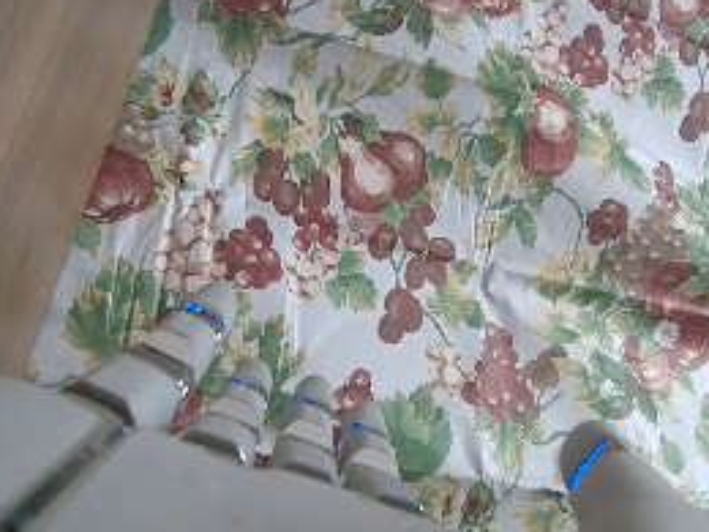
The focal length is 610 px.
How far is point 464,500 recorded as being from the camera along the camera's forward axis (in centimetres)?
51.6

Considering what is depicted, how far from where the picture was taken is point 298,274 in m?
0.54

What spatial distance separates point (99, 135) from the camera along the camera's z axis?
0.49 metres

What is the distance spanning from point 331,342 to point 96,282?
18.9cm

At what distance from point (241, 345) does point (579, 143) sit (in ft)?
1.19

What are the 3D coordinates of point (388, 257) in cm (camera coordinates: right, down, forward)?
(3.4, -0.5, 56.6)

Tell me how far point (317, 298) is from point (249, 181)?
112 mm

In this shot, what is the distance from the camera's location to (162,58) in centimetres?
55.7

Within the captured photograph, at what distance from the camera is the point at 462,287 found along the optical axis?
58.2 cm

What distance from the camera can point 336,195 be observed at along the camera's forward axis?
0.56 m

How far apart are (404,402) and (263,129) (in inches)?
10.11

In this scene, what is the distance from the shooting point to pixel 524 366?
57.1 cm

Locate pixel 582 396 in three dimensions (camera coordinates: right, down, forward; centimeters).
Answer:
(22.5, 11.9, 56.8)

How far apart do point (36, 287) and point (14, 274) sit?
51mm

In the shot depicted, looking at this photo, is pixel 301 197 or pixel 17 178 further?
pixel 301 197

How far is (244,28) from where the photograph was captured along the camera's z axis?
0.57 meters

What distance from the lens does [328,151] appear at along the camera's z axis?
57.0 centimetres

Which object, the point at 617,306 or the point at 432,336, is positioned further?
the point at 617,306

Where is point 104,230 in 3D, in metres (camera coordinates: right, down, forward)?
(-0.195, -0.023, 0.507)

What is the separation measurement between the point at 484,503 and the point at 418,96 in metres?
0.35

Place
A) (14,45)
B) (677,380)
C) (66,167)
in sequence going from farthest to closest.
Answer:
(677,380) → (66,167) → (14,45)

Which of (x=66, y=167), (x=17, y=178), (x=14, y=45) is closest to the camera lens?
(x=14, y=45)
